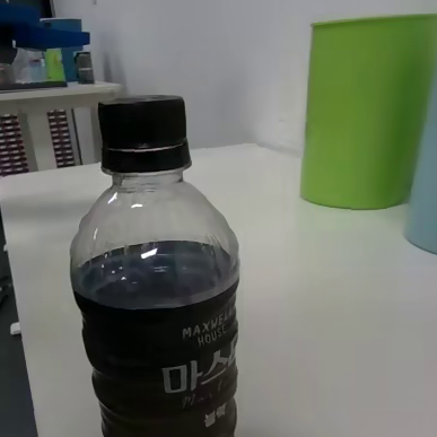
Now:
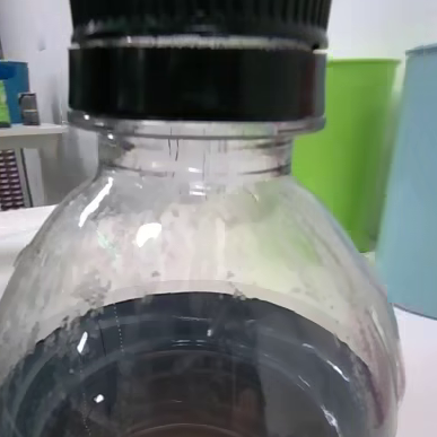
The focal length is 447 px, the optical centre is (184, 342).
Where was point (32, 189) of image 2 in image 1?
[82, 148]
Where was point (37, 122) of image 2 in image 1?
[92, 80]
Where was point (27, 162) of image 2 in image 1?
[78, 122]
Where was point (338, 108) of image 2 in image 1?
[378, 65]
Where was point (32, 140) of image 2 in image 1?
[86, 99]
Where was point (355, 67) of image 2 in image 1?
[397, 23]
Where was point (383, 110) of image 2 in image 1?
[423, 65]
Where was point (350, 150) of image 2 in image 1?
[389, 106]
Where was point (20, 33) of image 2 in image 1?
out of view
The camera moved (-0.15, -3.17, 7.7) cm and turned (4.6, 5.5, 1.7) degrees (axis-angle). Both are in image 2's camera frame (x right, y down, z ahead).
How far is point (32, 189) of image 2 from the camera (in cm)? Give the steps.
In image 1: (82, 148)
Lens distortion: small
With the camera's turn undone = (82, 148) rotated by (-4.6, -5.5, -1.7) degrees = (34, 188)
Parallax in x = 34 - 32 = 2 px, too small to triangulate
Depth ≈ 311.4 cm
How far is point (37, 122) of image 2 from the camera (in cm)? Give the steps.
In image 1: (92, 80)
Lens distortion: too large to triangulate
Depth ≈ 154.3 cm
